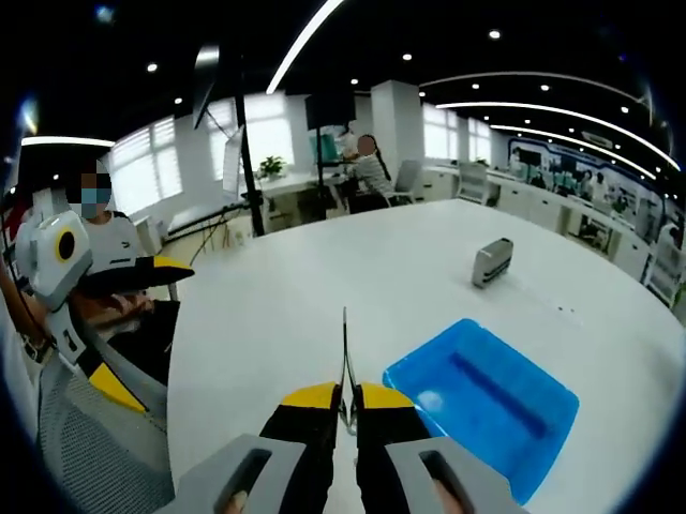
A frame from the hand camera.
Out of the container located at (505,424) and pixel (374,336), the one further from the camera is pixel (374,336).
The 3D distance between the container located at (505,424) and pixel (247,241) comes to 644 millimetres.
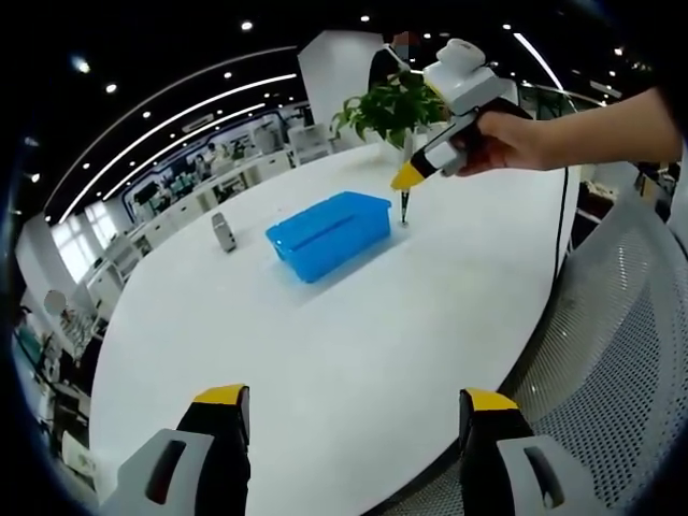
Out of the white table located at (355,324) and pixel (404,113), the one further from the camera is pixel (404,113).
The 3D distance between the white table located at (355,324) and pixel (404,113) comes to 649 millimetres.
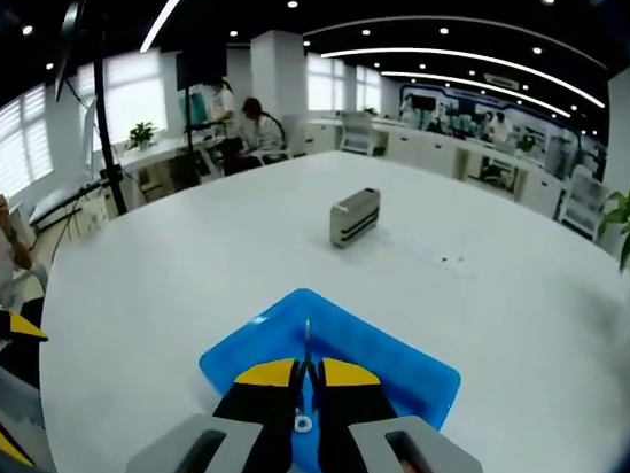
Out of pixel (512,281) and pixel (135,82), the one further from the camera is pixel (135,82).
The 3D distance between pixel (135,82) and pixel (250,150) comes to 2848 millimetres.
